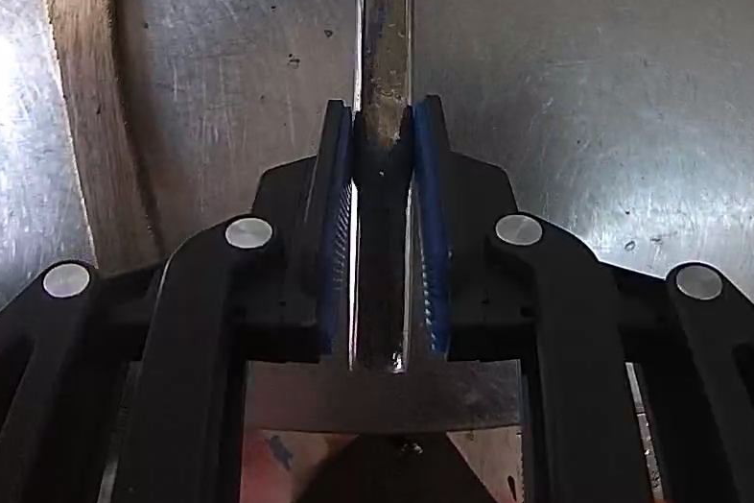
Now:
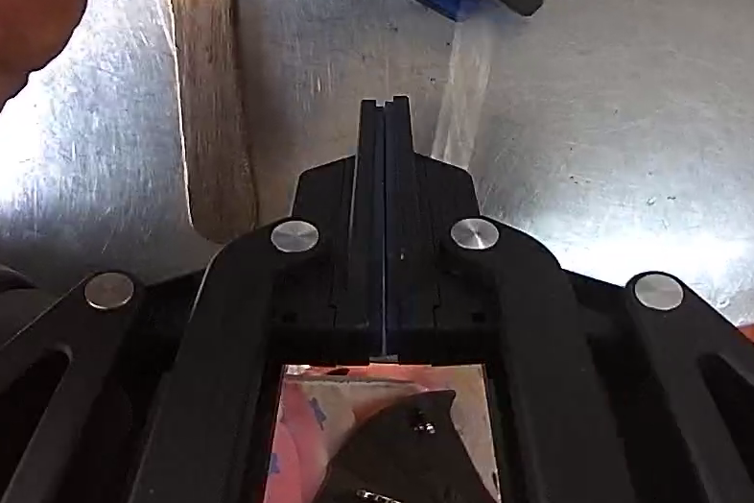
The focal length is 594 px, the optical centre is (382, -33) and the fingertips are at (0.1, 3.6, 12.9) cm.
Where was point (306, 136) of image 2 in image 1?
[208, 192]
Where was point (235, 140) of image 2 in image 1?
[134, 200]
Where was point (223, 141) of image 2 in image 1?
[123, 202]
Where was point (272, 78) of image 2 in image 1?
[165, 128]
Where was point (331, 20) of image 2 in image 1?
[223, 56]
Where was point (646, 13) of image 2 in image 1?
[613, 16]
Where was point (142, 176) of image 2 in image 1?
[54, 239]
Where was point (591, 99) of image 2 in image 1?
[550, 129]
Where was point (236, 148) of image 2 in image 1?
[136, 209]
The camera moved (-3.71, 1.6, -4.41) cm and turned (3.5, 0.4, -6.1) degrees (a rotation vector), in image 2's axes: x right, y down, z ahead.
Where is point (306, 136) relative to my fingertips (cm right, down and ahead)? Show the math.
In image 1: (208, 192)
Lens distortion: too large to triangulate
Depth ≈ 23.6 cm
Right of the camera ≈ -3.1 cm
Down from the camera ≈ 7.0 cm
Offset = (right, down, depth) − fingertips = (-3.1, 7.0, 23.6) − (0.1, 3.6, 12.9) = (-3.2, 3.4, 10.7) cm
Between the fingers? no
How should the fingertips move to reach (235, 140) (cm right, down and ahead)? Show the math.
In image 1: (134, 200)
Lens distortion: too large to triangulate
Depth ≈ 23.6 cm
Right of the camera ≈ -6.2 cm
Down from the camera ≈ 7.2 cm
Offset = (right, down, depth) − fingertips = (-6.2, 7.2, 23.6) − (0.1, 3.6, 12.9) = (-6.3, 3.6, 10.7) cm
Between the fingers? no
